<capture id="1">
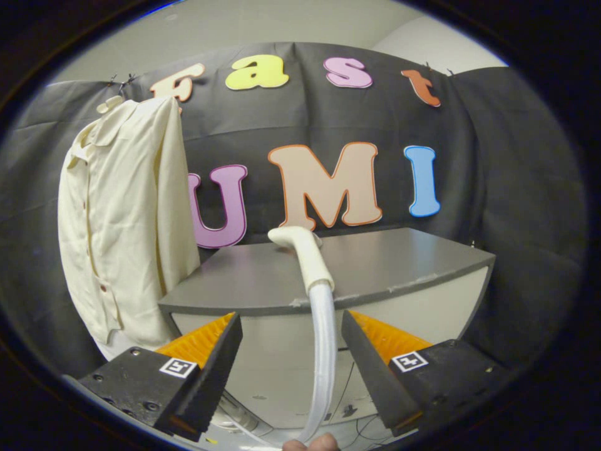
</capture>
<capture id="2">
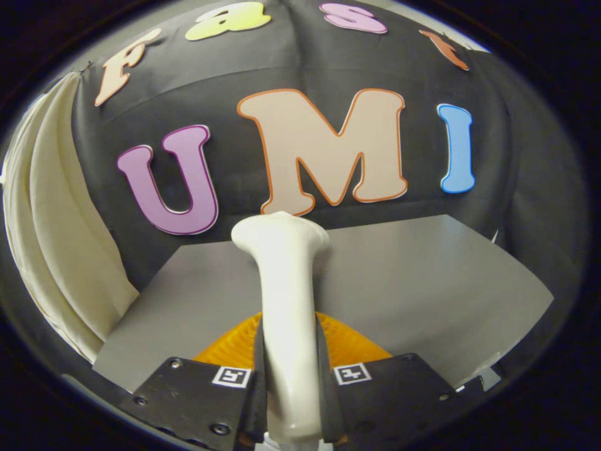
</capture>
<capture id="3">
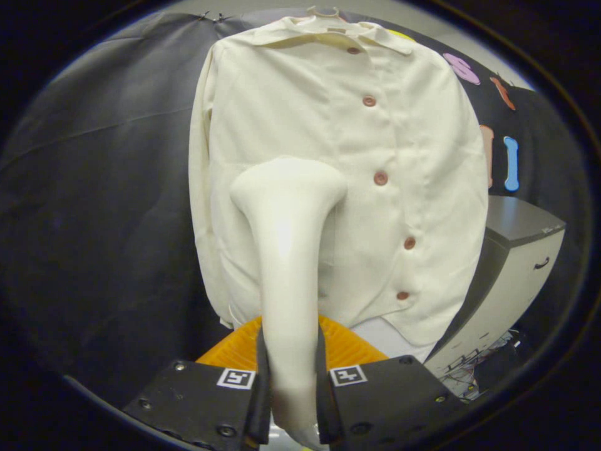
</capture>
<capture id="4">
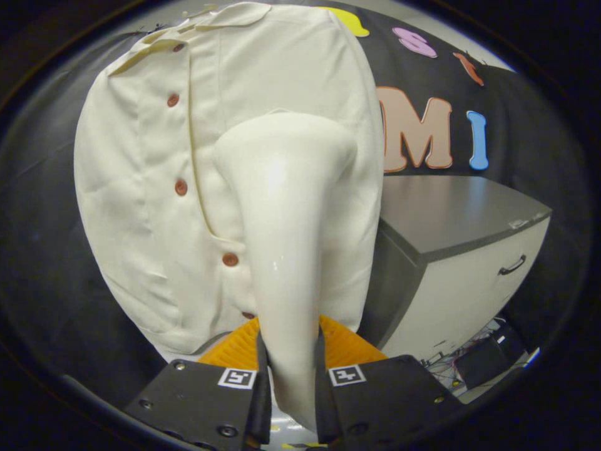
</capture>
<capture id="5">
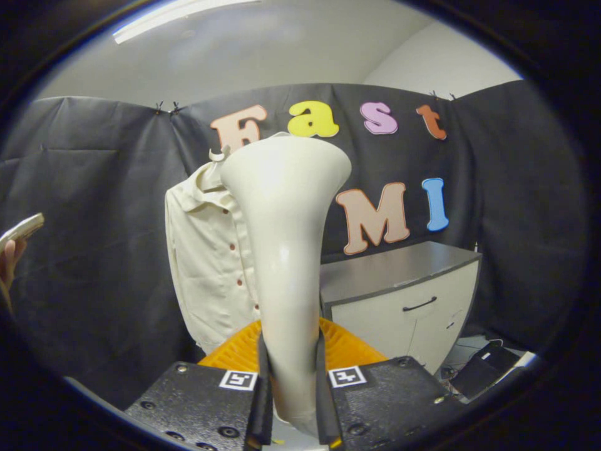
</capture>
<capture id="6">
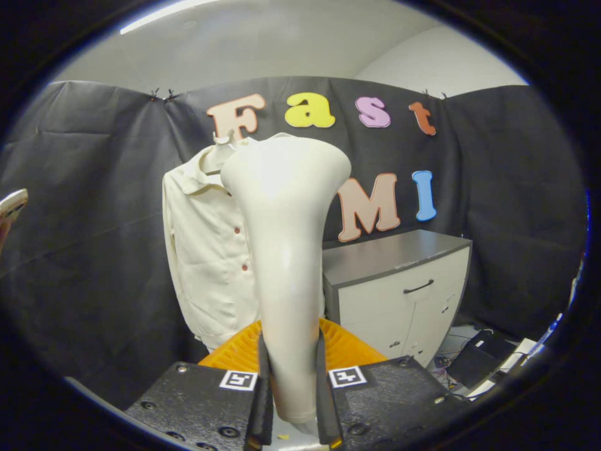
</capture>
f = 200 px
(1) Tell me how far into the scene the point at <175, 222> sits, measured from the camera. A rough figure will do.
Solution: 464 mm
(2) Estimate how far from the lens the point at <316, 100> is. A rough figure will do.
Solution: 815 mm
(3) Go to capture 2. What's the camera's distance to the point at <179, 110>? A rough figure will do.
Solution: 330 mm
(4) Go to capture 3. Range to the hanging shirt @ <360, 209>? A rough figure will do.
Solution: 204 mm
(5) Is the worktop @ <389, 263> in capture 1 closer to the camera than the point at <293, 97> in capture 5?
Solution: yes
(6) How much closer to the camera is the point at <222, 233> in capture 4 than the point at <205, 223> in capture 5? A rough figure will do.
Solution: 323 mm
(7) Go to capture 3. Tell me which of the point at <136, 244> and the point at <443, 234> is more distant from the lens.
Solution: the point at <136, 244>
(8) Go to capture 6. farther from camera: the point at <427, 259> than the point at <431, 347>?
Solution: no
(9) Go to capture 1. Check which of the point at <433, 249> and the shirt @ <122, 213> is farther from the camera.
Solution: the point at <433, 249>
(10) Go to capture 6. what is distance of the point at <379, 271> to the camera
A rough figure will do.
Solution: 474 mm
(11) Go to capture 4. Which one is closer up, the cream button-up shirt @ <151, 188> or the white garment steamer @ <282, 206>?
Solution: the white garment steamer
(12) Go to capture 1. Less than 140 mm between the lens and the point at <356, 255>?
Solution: no
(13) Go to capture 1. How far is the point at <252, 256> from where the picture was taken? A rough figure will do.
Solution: 399 mm
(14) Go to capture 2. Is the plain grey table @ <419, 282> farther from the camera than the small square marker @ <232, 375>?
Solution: yes
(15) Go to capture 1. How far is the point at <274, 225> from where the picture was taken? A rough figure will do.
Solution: 645 mm
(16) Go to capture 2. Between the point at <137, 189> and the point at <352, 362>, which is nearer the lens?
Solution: the point at <352, 362>
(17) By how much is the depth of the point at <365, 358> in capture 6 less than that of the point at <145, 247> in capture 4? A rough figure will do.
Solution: 98 mm
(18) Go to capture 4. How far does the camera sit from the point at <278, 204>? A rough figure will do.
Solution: 98 mm
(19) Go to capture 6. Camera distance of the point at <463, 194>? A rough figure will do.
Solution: 985 mm
